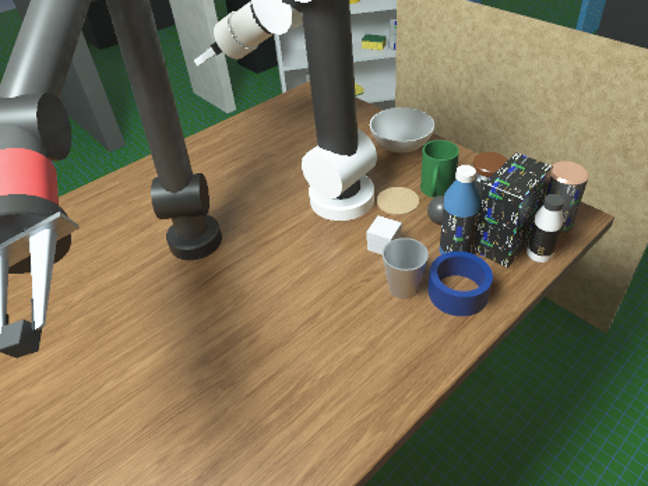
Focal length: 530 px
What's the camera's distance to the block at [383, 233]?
92.0 centimeters
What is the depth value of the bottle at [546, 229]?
85.5 centimeters
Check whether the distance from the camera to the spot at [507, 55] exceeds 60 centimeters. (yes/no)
yes
